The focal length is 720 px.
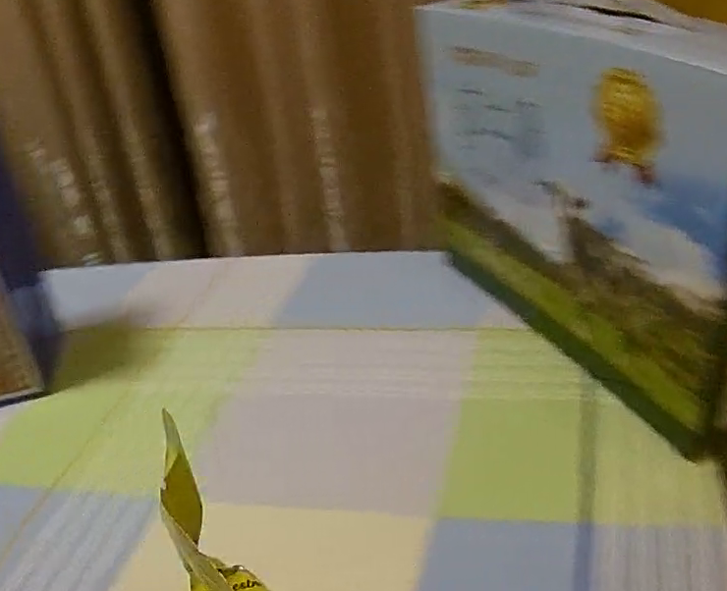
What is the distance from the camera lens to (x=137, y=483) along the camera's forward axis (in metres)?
0.39

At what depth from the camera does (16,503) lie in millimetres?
380

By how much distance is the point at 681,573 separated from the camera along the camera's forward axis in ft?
0.97

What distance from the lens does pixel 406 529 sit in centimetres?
34.0

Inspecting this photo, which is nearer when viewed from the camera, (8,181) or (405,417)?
(405,417)

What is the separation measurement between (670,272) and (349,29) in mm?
1161

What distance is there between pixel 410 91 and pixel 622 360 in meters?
1.10

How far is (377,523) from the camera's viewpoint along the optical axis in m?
0.34

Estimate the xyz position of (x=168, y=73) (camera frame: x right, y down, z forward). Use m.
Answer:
(-0.400, -0.496, 1.512)

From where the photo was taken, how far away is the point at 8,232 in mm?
449

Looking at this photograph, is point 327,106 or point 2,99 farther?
point 2,99

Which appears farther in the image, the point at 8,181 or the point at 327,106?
the point at 327,106

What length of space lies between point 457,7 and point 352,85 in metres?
0.99

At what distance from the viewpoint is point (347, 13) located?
53.41 inches

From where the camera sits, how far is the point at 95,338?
0.54 metres

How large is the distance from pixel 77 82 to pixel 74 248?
1.454 ft

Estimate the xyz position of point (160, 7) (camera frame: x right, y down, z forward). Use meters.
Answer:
(-0.382, -0.603, 1.380)

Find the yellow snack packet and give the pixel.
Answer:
[211, 575]
